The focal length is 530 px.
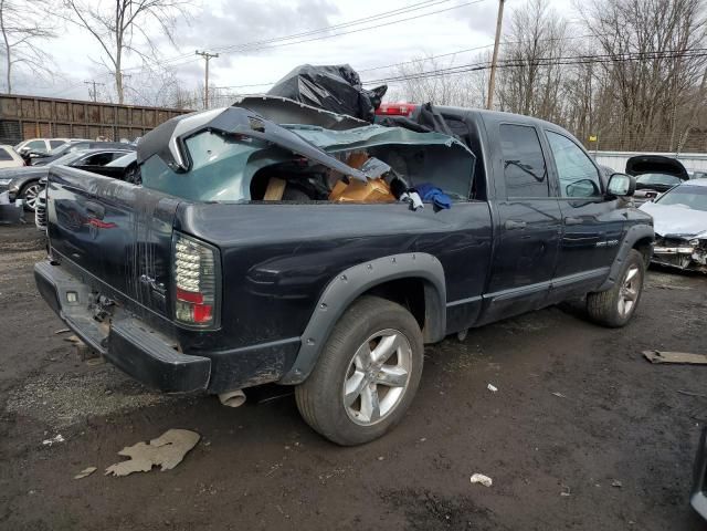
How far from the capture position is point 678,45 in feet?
107

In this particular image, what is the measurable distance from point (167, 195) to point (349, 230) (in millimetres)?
886

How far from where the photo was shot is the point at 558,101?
3900 centimetres

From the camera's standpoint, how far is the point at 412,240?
3.01 m

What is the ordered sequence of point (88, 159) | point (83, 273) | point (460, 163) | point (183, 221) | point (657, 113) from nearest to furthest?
point (183, 221) → point (83, 273) → point (460, 163) → point (88, 159) → point (657, 113)

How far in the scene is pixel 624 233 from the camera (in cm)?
501

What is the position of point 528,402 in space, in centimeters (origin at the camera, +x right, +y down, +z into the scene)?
(124, 96, 375)

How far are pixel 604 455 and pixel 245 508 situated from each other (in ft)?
6.86

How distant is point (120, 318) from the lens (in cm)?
269

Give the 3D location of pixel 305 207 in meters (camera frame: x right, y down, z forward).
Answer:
(-0.23, -0.28, 2.57)

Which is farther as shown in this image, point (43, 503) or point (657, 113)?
point (657, 113)

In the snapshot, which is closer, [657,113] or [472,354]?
[472,354]

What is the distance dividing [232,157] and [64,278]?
1447 mm

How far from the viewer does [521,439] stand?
3248 millimetres

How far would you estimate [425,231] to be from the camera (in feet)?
10.1

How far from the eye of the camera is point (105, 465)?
278cm

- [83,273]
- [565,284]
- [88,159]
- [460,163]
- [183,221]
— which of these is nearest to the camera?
[183,221]

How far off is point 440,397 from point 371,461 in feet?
3.18

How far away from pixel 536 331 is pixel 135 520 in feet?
13.2

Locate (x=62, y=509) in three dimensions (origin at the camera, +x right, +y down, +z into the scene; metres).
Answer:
(-1.34, 1.12, 2.43)

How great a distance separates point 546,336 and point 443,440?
92.7 inches

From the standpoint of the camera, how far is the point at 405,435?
3227 millimetres

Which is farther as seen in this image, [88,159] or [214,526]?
[88,159]
